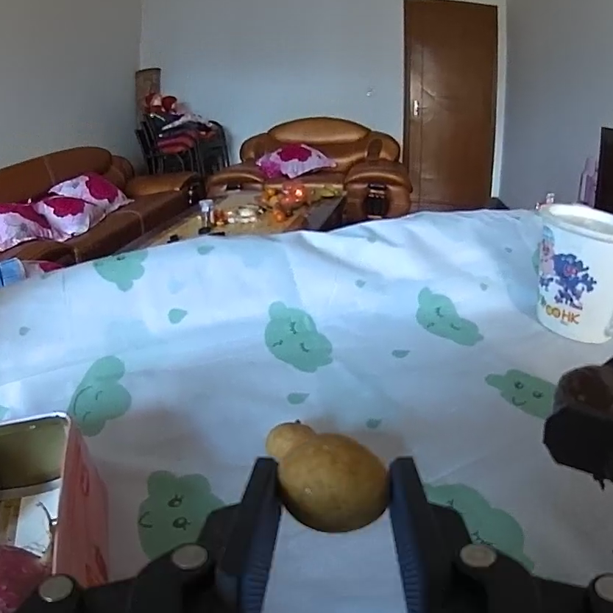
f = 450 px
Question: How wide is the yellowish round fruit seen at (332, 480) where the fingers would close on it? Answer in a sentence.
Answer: The real width of the yellowish round fruit seen at (332, 480) is roughly 26mm.

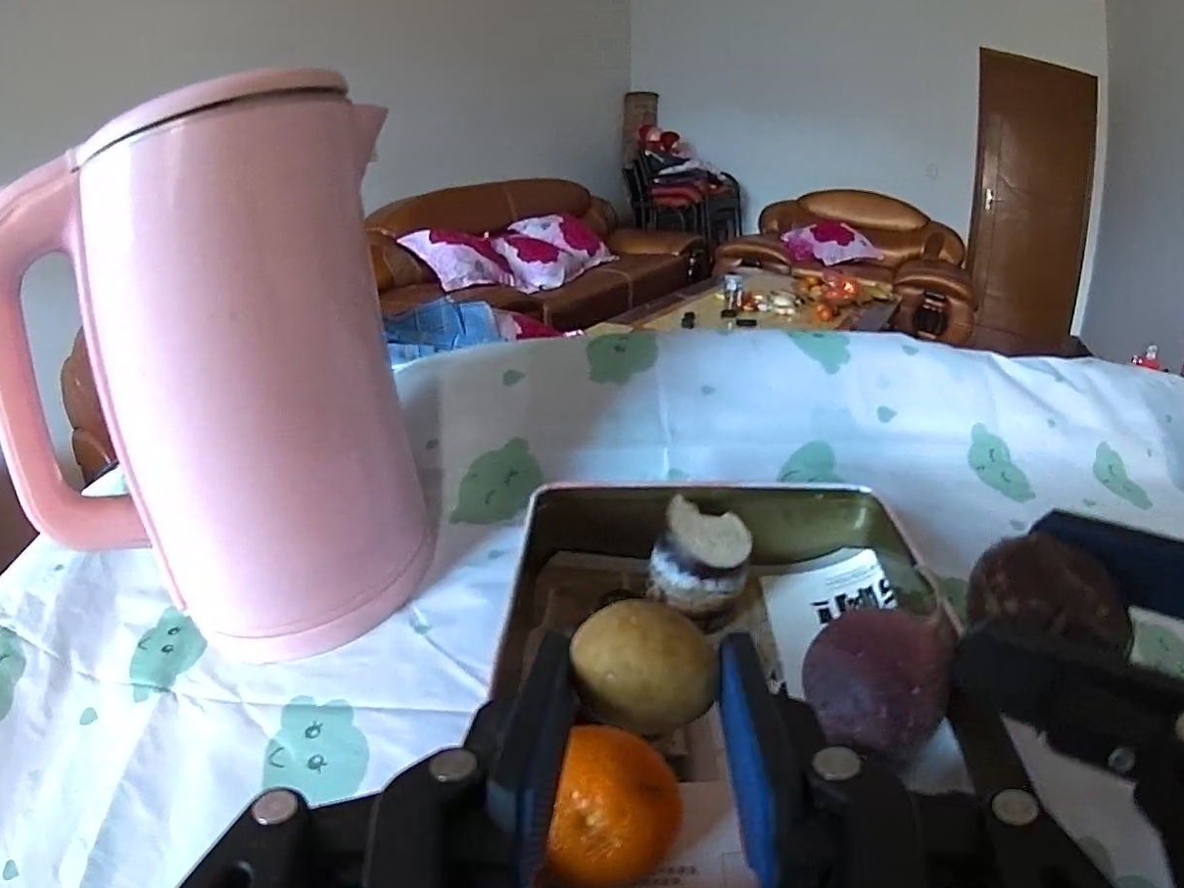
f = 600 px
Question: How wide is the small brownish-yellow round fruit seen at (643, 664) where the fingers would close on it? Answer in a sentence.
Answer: The real width of the small brownish-yellow round fruit seen at (643, 664) is roughly 27mm.

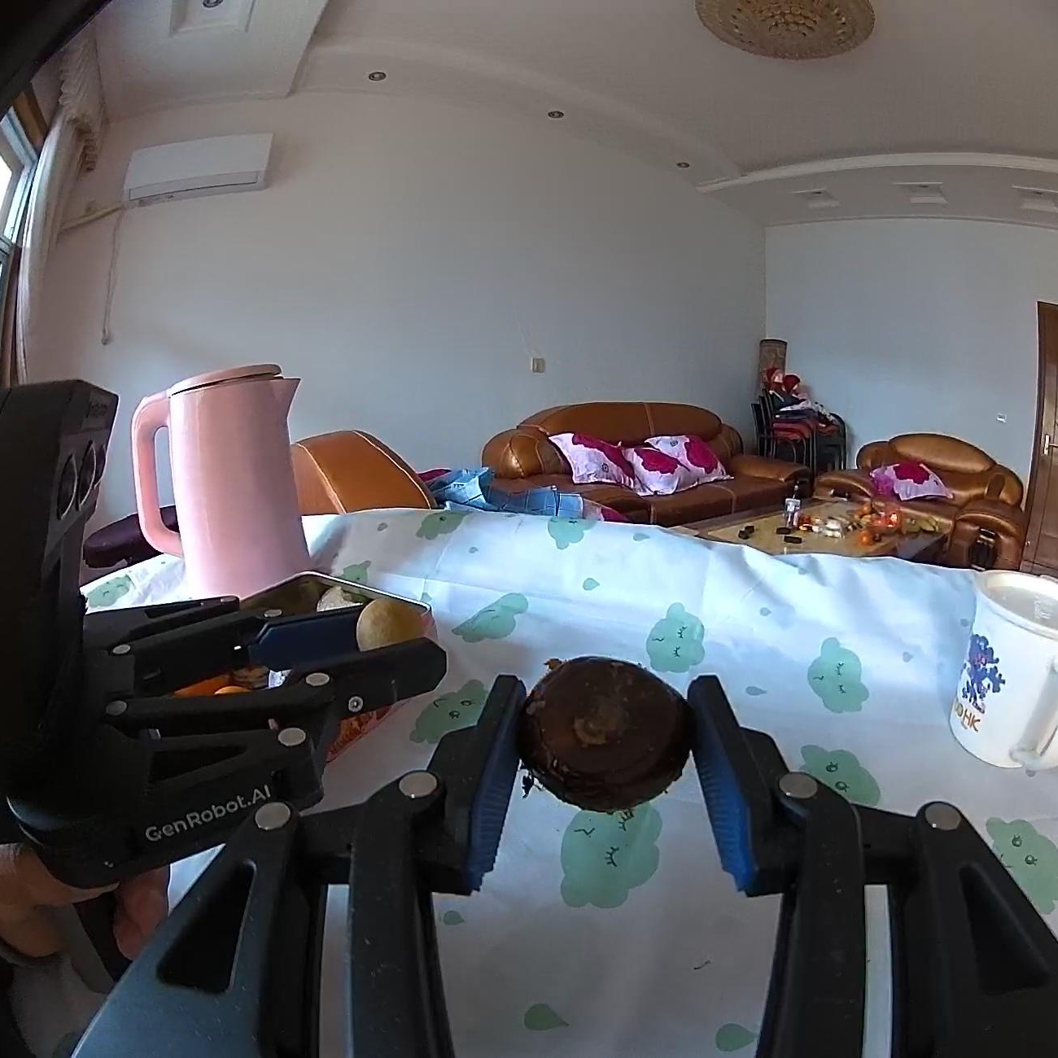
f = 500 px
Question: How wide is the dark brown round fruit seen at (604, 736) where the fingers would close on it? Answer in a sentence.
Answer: The real width of the dark brown round fruit seen at (604, 736) is roughly 37mm.

